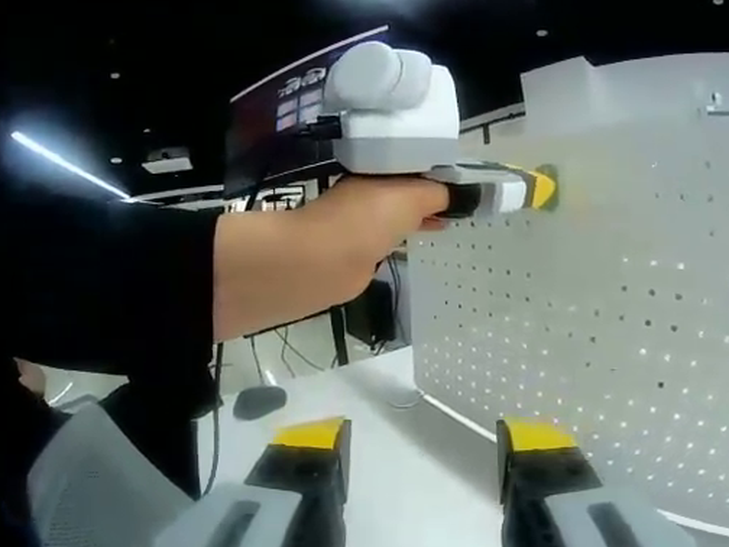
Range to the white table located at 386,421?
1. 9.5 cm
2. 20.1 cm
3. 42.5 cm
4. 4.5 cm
3
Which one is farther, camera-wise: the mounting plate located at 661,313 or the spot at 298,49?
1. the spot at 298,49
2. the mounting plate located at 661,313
1
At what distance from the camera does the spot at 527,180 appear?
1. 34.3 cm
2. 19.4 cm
2
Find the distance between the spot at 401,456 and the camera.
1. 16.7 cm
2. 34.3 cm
2
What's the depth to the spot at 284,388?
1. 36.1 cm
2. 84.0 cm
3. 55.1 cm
3
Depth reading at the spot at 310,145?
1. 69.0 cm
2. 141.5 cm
1
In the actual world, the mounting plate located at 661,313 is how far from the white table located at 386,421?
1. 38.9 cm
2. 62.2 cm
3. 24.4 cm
1
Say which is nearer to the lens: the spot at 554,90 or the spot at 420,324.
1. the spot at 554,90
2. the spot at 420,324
2
